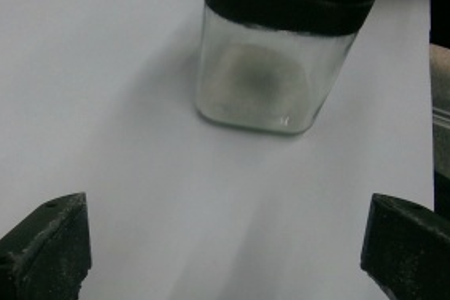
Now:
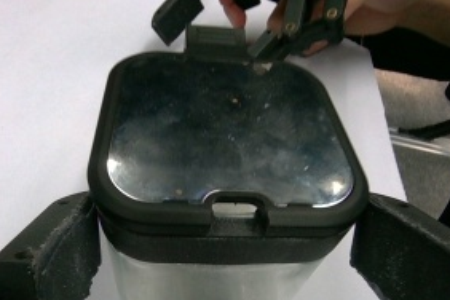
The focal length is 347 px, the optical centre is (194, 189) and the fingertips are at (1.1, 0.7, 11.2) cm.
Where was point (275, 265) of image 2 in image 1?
[314, 37]
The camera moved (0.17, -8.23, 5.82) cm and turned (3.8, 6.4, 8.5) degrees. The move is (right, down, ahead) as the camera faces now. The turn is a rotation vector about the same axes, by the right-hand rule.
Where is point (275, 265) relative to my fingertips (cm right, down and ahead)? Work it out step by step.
Same point in image 1: (314, 37)
Lens distortion: small
Without the rotation = (314, 37) rotated by (-3.8, -6.4, -8.5) degrees = (249, 55)
Parallax in y = 55 − 265 = -210 px
Pixels from centre = 55 − 189 = -134 px
Depth = (focal length × move down − pixels from centre × move ahead) ÷ parallax = (347 × (-8.23) − (-134) × 5.82) ÷ (-210) = (-2855.81 − (-779.88)) ÷ (-210) = -2075.93 ÷ (-210) = 9.9 cm
Right of the camera = (x − centre x) × depth ÷ focal length = (275 − 194) × 9.9 ÷ 347 = 2.3 cm
Down from the camera = (y − centre y) × depth ÷ focal length = (265 − 189) × 9.9 ÷ 347 = 2.2 cm
From the fingertips = (right, down, depth) − fingertips = (2.3, 2.2, 9.9) − (1.1, 0.7, 11.2) = (1.2, 1.5, -1.3) cm
Is that point where the fingertips would close? maybe
